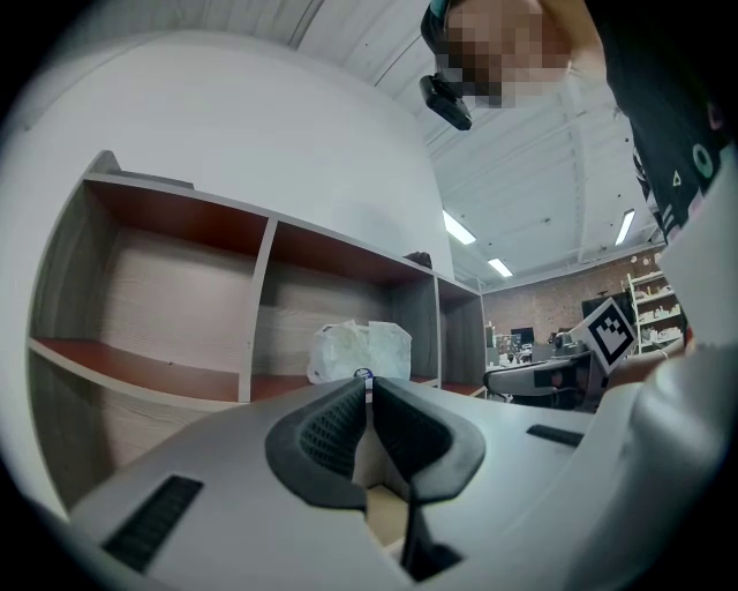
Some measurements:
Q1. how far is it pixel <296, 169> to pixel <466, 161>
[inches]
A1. 79.7in

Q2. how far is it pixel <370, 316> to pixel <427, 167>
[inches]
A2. 37.0in

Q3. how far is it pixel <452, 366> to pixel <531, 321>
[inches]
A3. 219.8in

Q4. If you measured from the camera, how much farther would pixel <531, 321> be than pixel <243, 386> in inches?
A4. 149.5in

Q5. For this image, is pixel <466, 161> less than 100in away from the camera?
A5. yep

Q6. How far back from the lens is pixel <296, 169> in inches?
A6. 14.2in

